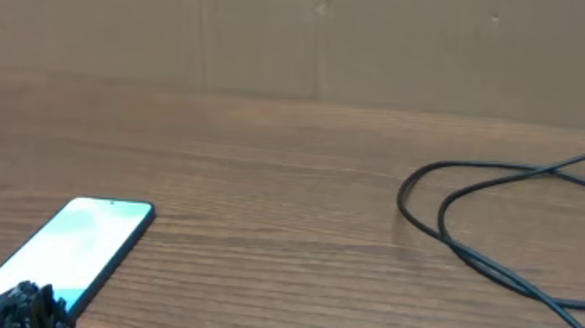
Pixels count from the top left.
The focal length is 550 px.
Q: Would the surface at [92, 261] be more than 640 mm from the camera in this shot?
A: no
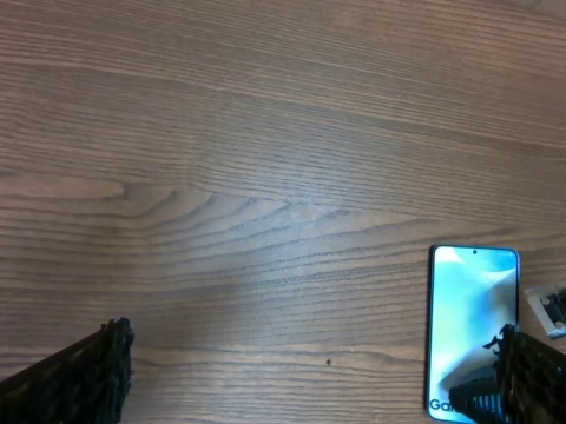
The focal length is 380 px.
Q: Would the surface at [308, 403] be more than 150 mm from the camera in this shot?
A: yes
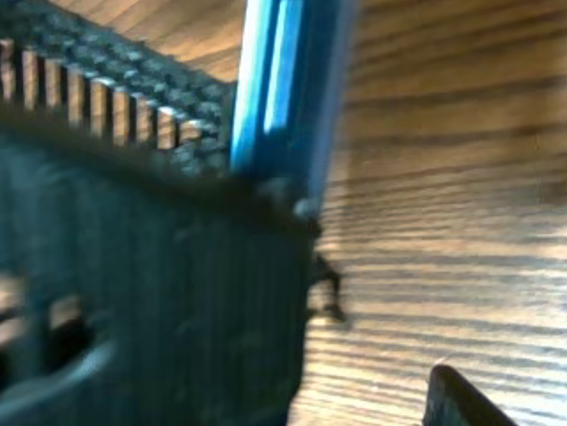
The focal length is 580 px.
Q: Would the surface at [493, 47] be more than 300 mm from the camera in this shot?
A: no
